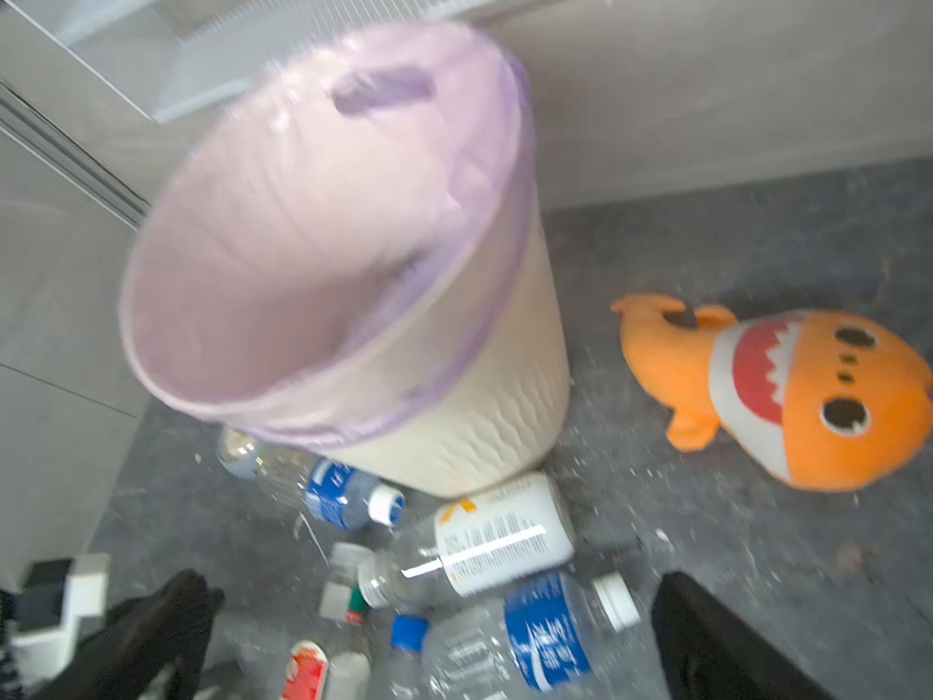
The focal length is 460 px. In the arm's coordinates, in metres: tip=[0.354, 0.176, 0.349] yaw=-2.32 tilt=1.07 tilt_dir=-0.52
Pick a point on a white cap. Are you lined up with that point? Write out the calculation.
White cap: pixel (610, 586)
Going straight down, the gripper lands at: (584, 621)
Gap right in the image ~ 0.021 m
Gap up in the image ~ 0.020 m
Image right, in the arm's axes = (cos(yaw), sin(yaw)) = (cos(-2.32), sin(-2.32)) = (-0.681, -0.732)
Image up, in the arm's axes = (-sin(yaw), cos(yaw)) = (0.732, -0.681)
Move = gap right * image right + gap up * image up = 0.021 * (-0.681, -0.732) + 0.020 * (0.732, -0.681) = (0.000, -0.029) m
Goal = tip + move = (0.354, 0.176) + (0.000, -0.029) = (0.354, 0.147) m
Length of the move = sqrt(0.000**2 + (-0.029)**2) = 0.029 m
Lined up (within 0.02 m)? 0.029 >= 0.02, so no
